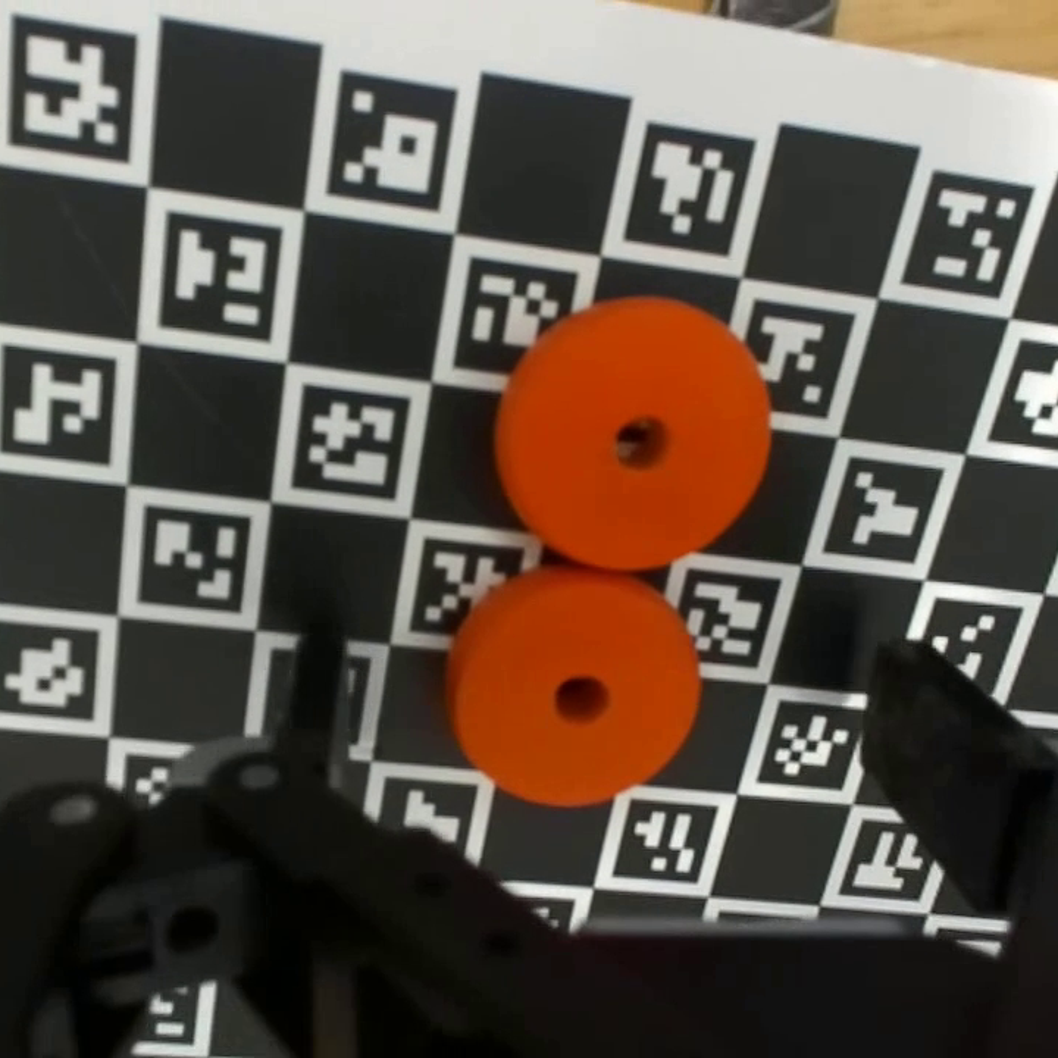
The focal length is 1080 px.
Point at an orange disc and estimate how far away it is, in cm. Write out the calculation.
Pixel: (632, 409)
Endpoints: (495, 433), (770, 433)
Span in the image = 770 - 495 = 275 px
Actual span ≈ 3.7 cm
Depth = focal length * actual span / span in the image = 1080 * 3.7 / 275 = 14.5 cm
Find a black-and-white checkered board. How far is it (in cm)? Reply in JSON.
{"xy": [12, 306], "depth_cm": 14.2}
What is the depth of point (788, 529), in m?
0.16
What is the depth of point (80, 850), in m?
0.10
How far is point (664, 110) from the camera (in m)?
0.14
